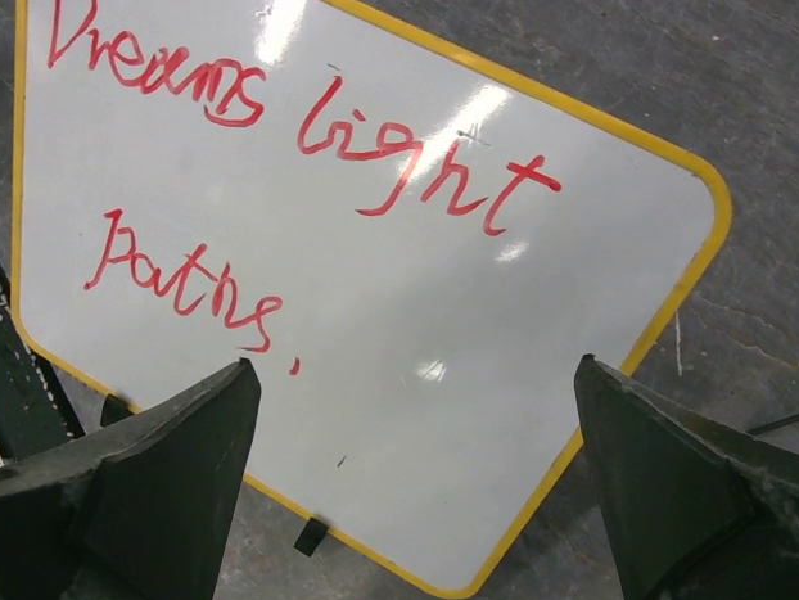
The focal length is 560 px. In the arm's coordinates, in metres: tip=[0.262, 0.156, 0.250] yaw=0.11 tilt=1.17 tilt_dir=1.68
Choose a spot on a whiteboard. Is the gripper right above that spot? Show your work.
Whiteboard: at (254, 135)
Going straight down, the gripper lands at: (421, 419)
Error right in the image ≈ -0.078 m
Error up in the image ≈ 0.127 m
Image right, in the arm's axes = (cos(yaw), sin(yaw)) = (cos(0.11), sin(0.11)) = (0.994, 0.110)
Image up, in the arm's axes = (-sin(yaw), cos(yaw)) = (-0.110, 0.994)
Move = error right · image right + error up · image up = -0.078 · (0.994, 0.110) + 0.127 · (-0.110, 0.994) = (-0.092, 0.118) m
Target = tip + move = (0.262, 0.156) + (-0.092, 0.118) = (0.170, 0.274) m
Length of the move = √((-0.092)² + 0.118²) = 0.150 m
Lined up (within 0.02 m)? 0.150 ≥ 0.02, so no
